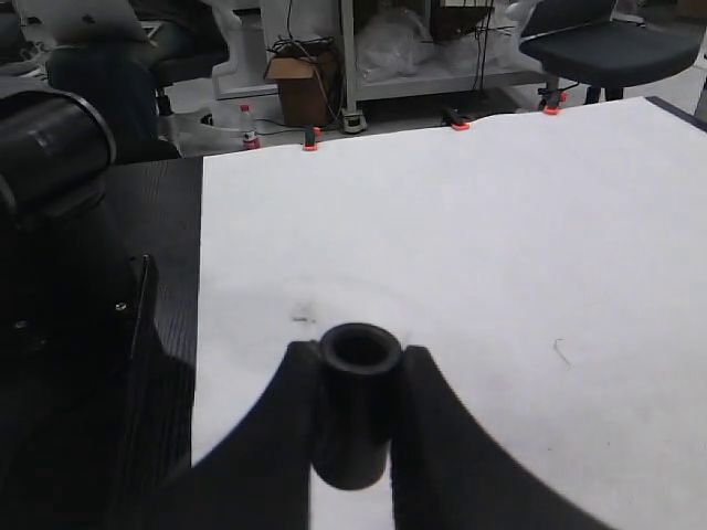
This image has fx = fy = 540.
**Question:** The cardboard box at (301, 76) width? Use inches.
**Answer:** 10 inches.

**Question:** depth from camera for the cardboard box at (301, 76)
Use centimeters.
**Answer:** 219 centimeters.

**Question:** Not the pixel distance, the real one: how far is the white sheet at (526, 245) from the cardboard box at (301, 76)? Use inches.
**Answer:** 74 inches.

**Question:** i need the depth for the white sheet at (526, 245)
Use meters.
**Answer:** 0.48 meters.

